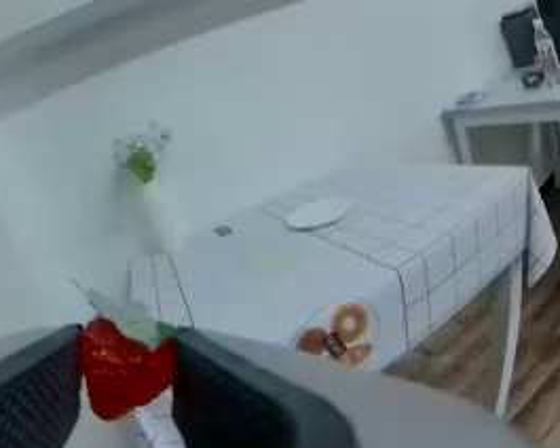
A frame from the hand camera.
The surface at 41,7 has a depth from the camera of 51.8 centimeters.
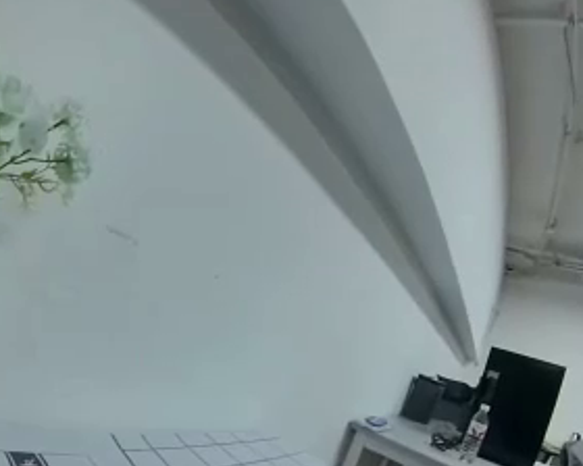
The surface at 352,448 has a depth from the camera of 96.8 centimeters.
